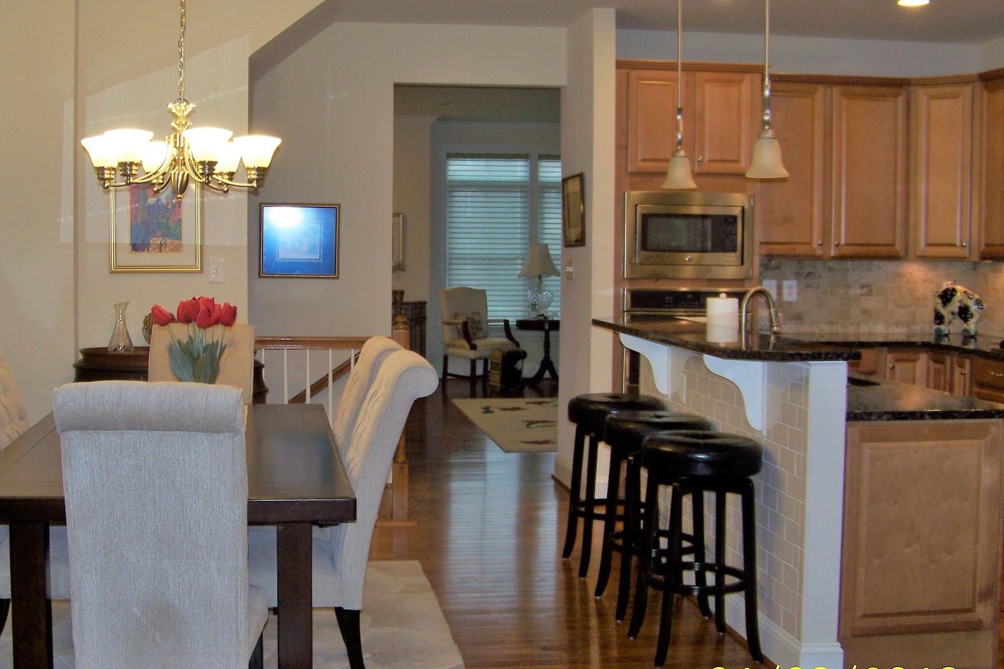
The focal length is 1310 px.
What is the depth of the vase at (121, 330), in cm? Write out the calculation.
Endpoints: (120, 302), (120, 352)
Actual span ≈ 24.5 cm
Span in the image = 352 − 302 = 50 px
Depth = focal length × actual span / span in the image = 1310 × 24.5 / 50 = 641.9 cm
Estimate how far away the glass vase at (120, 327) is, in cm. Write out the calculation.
Endpoints: (120, 302), (120, 352)
Actual span ≈ 24.5 cm
Span in the image = 352 − 302 = 50 px
Depth = focal length × actual span / span in the image = 1310 × 24.5 / 50 = 641.9 cm
